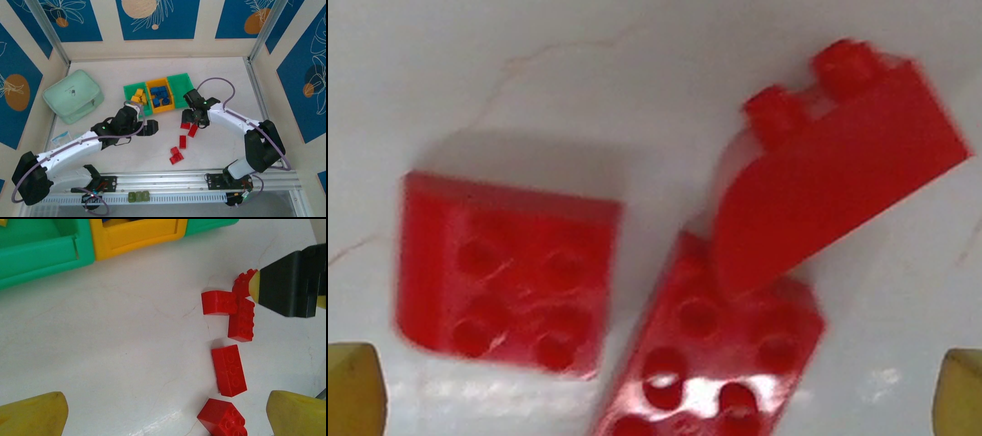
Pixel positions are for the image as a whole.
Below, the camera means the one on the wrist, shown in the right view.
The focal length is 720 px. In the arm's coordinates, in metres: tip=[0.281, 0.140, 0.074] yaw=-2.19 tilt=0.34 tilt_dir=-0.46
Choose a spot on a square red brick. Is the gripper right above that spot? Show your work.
Square red brick: at (512, 275)
Spot straight below the gripper: (674, 280)
Gap right in the image ≈ -0.031 m
Gap up in the image ≈ 0.000 m
Image right, in the arm's axes = (cos(yaw), sin(yaw)) = (cos(-2.19), sin(-2.19)) = (-0.580, -0.814)
Image up, in the arm's axes = (-sin(yaw), cos(yaw)) = (0.814, -0.580)
Move = gap right × image right + gap up × image up = -0.031 × (-0.580, -0.814) + 0.000 × (0.814, -0.580) = (0.018, 0.025) m
New position = tip + move = (0.281, 0.140) + (0.018, 0.025) = (0.299, 0.165) m
Length of the move = √(0.018² + 0.025²) = 0.031 m
Lined up (within 0.02 m)? 0.031 ≥ 0.02, so no
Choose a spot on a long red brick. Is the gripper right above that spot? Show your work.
Long red brick: at (695, 416)
Spot straight below the gripper: (674, 280)
Gap right in the image ≈ 0.004 m
Gap up in the image ≈ -0.028 m
Image right, in the arm's axes = (cos(yaw), sin(yaw)) = (cos(-2.19), sin(-2.19)) = (-0.580, -0.814)
Image up, in the arm's axes = (-sin(yaw), cos(yaw)) = (0.814, -0.580)
Move = gap right × image right + gap up × image up = 0.004 × (-0.580, -0.814) + (-0.028) × (0.814, -0.580) = (-0.025, 0.013) m
New position = tip + move = (0.281, 0.140) + (-0.025, 0.013) = (0.256, 0.153) m
Length of the move = √((-0.025)² + 0.013²) = 0.028 m
Lined up (within 0.02 m)? 0.028 ≥ 0.02, so no
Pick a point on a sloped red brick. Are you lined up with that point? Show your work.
Sloped red brick: at (839, 164)
Spot straight below the gripper: (674, 280)
Gap right in the image ≈ 0.027 m
Gap up in the image ≈ 0.024 m
Image right, in the arm's axes = (cos(yaw), sin(yaw)) = (cos(-2.19), sin(-2.19)) = (-0.580, -0.814)
Image up, in the arm's axes = (-sin(yaw), cos(yaw)) = (0.814, -0.580)
Move = gap right × image right + gap up × image up = 0.027 × (-0.580, -0.814) + 0.024 × (0.814, -0.580) = (0.004, -0.036) m
New position = tip + move = (0.281, 0.140) + (0.004, -0.036) = (0.285, 0.104) m
Length of the move = √(0.004² + (-0.036)²) = 0.036 m
Lined up (within 0.02 m)? 0.036 ≥ 0.02, so no
